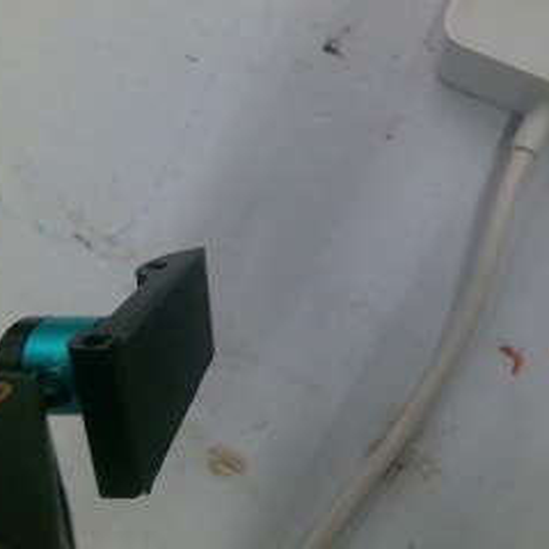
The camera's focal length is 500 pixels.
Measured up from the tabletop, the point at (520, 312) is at 0.0 cm.
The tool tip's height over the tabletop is 7.0 cm.
